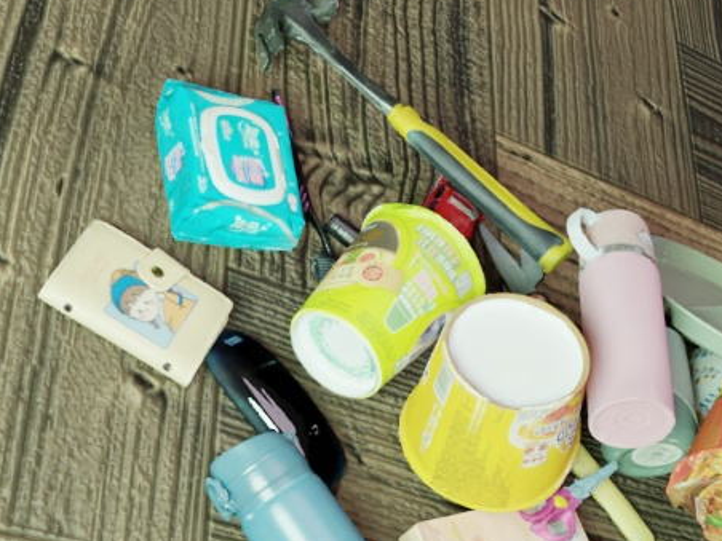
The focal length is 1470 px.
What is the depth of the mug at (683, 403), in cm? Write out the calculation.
Edges: (687, 347), (618, 472)
Real size parallel to the image plane ≈ 12.0 cm
Size in the image = √((687 − 618)² + (472 − 347)²) = 143 px
Distance from the camera = focal length × real size / size in the image = 1470 × 12.0 / 143 = 123.4 cm
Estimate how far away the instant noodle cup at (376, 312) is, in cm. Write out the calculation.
Edges: (453, 225), (308, 373)
Real size parallel to the image plane ≈ 15.3 cm
Size in the image = √((453 − 308)² + (373 − 225)²) = 207 px
Distance from the camera = focal length × real size / size in the image = 1470 × 15.3 / 207 = 108.7 cm
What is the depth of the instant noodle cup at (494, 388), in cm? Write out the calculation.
Edges: (495, 293), (495, 511)
Real size parallel to the image plane ≈ 16.1 cm
Size in the image = 511 − 293 = 218 px
Distance from the camera = focal length × real size / size in the image = 1470 × 16.1 / 218 = 108.6 cm
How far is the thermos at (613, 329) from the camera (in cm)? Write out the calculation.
Edges: (607, 210), (633, 449)
Real size parallel to the image plane ≈ 18.9 cm
Size in the image = √((633 − 607)² + (449 − 210)²) = 240 px
Distance from the camera = focal length × real size / size in the image = 1470 × 18.9 / 240 = 115.8 cm
